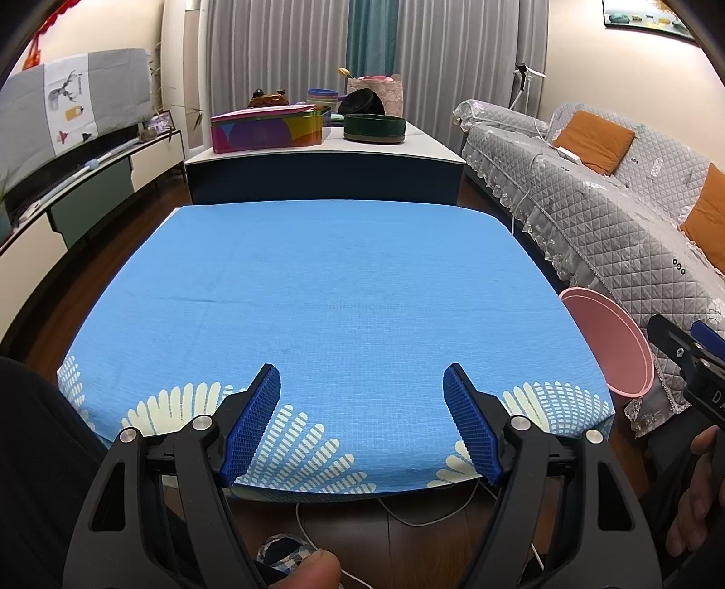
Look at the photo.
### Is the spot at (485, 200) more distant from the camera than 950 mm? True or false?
True

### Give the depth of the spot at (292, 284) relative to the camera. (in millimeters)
333 mm

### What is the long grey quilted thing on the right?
It is a sofa with a grey quilted cover.

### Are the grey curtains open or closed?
The grey curtains are closed.

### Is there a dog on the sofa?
No, there isn't.

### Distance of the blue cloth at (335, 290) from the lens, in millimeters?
330 mm

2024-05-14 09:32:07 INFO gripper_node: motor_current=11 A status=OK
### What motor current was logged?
The logged motor current was 11 A.

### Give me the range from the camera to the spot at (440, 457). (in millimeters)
189 mm

